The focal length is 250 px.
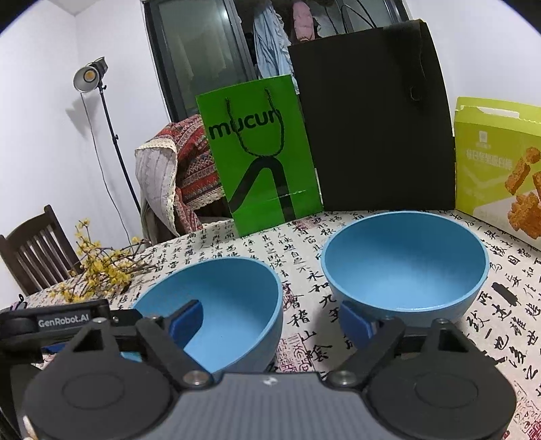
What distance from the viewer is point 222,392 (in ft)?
0.162

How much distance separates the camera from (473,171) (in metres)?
0.291

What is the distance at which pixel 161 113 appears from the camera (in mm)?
1533

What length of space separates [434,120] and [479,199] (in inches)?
5.81

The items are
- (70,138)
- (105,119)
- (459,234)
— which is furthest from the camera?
(105,119)

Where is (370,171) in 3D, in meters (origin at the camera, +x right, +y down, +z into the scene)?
(0.175, -0.129, 0.409)

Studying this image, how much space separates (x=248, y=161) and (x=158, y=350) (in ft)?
1.329

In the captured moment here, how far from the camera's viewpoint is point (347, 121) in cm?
38.0

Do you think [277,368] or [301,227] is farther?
[301,227]

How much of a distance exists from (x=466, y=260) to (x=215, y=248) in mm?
406

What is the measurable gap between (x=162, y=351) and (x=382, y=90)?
0.437m

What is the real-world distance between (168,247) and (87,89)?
4.689 feet

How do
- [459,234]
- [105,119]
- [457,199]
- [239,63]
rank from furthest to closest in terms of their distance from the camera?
[239,63] > [105,119] > [457,199] > [459,234]

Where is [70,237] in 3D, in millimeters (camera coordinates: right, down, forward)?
(-1096, -40, 1053)

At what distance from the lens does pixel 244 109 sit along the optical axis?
15.26 inches

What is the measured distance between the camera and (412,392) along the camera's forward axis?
1.73 inches

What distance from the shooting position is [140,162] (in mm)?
952

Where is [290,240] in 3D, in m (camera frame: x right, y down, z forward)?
(0.032, -0.006, 0.421)

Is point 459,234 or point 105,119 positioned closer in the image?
point 459,234

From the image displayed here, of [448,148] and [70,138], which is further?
[70,138]

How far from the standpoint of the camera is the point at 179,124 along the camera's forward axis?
0.959 meters

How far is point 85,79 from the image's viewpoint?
100.1cm

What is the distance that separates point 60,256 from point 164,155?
2.342 feet
